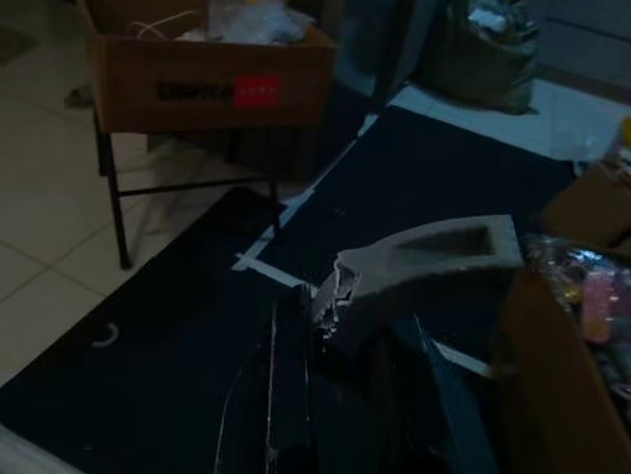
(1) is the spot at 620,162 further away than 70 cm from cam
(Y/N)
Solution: Y
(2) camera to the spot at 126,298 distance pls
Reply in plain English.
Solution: Close to 108.9 cm.
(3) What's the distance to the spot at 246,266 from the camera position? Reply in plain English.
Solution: That's 122.9 cm.
